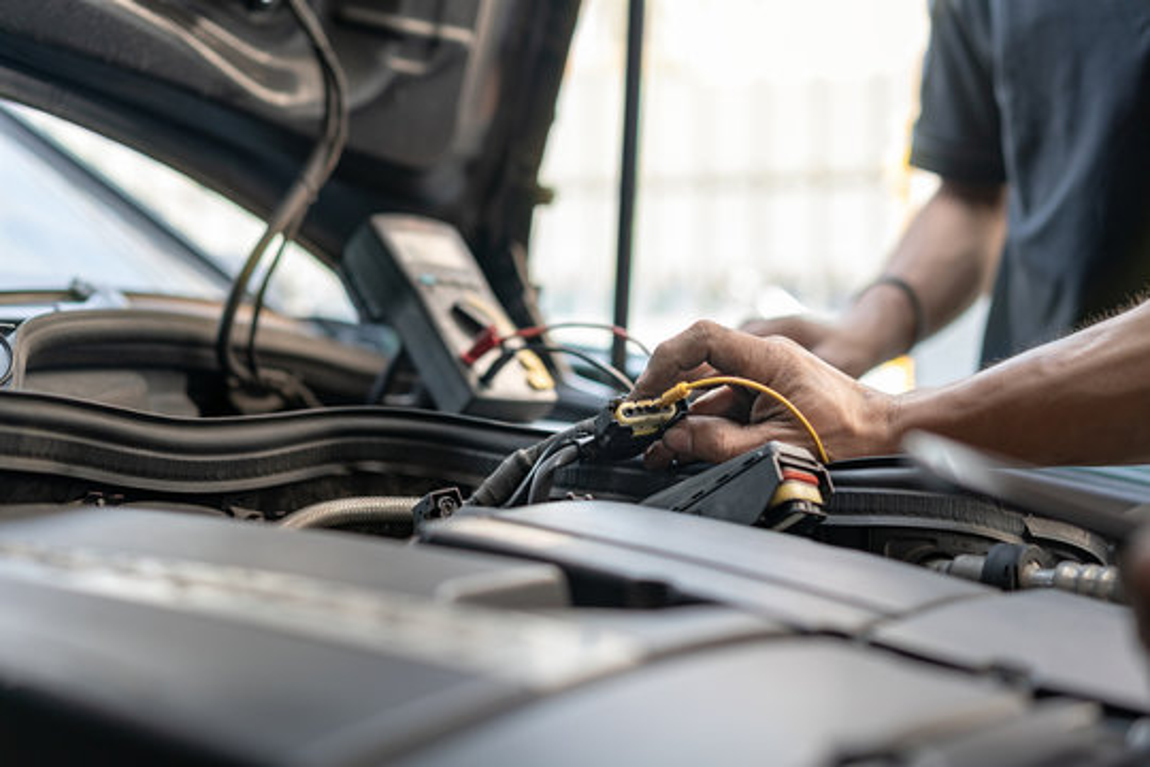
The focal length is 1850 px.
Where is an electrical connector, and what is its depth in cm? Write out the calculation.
Location: (633, 427)
Edge pixels: (590, 446), (684, 403)
Size in the image = sqrt((684 - 590)^2 + (446 - 403)^2) = 103 px
Physical size: about 6.0 cm
Depth = focal length * physical size / size in the image = 1850 * 6.0 / 103 = 107.8 cm
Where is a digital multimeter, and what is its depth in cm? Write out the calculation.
Location: (444, 316)
Edge pixels: (367, 222), (529, 418)
Size in the image = sqrt((529 - 367)^2 + (418 - 222)^2) = 254 px
Physical size: about 19.3 cm
Depth = focal length * physical size / size in the image = 1850 * 19.3 / 254 = 140.6 cm
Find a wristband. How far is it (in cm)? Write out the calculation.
Location: (910, 301)
Edge pixels: (880, 278), (925, 335)
Size in the image = sqrt((925 - 880)^2 + (335 - 278)^2) = 73 px
Physical size: about 6.6 cm
Depth = focal length * physical size / size in the image = 1850 * 6.6 / 73 = 167.3 cm
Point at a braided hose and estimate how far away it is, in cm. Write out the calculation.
Location: (352, 512)
Edge pixels: (280, 520), (418, 501)
Size in the image = sqrt((418 - 280)^2 + (520 - 501)^2) = 139 px
Physical size: about 8.1 cm
Depth = focal length * physical size / size in the image = 1850 * 8.1 / 139 = 107.8 cm
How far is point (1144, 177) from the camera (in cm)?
147.2
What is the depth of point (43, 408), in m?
1.024
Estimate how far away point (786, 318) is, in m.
1.409
